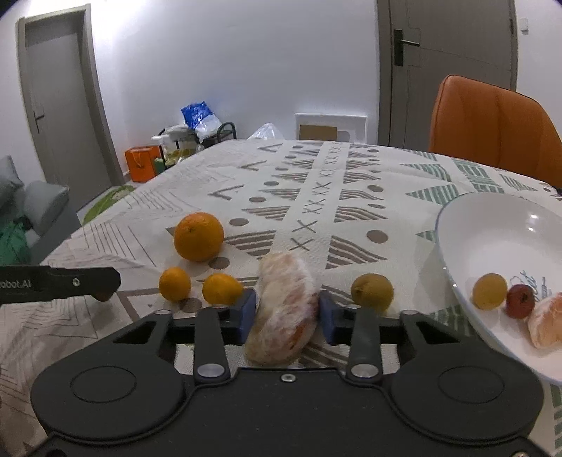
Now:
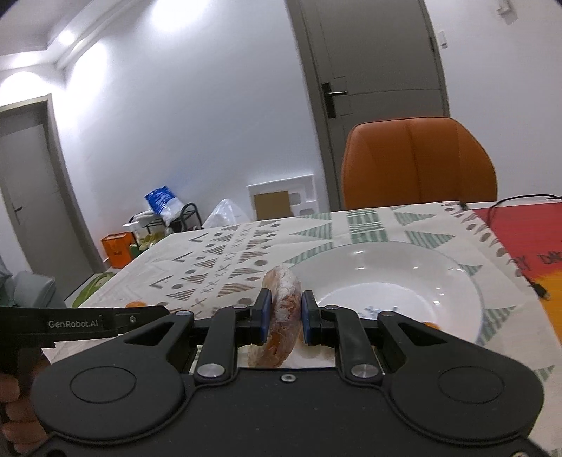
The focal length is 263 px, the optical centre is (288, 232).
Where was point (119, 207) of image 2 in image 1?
[150, 117]
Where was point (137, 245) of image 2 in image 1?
[163, 160]
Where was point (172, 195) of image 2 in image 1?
[210, 112]
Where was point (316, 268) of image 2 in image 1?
[471, 210]
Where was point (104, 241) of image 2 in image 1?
[127, 153]
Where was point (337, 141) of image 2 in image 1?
[399, 90]
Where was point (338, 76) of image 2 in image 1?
[413, 27]
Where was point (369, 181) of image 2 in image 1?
[457, 135]
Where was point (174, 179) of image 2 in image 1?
[215, 96]
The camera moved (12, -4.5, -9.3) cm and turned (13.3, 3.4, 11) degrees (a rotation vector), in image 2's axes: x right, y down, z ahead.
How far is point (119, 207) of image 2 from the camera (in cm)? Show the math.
Same point in image 1: (150, 117)
Lens distortion: too large to triangulate
Estimated depth: about 216.2 cm
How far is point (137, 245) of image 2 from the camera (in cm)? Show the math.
Same point in image 1: (163, 160)
Lens distortion: too large to triangulate
Estimated depth: about 205.4 cm
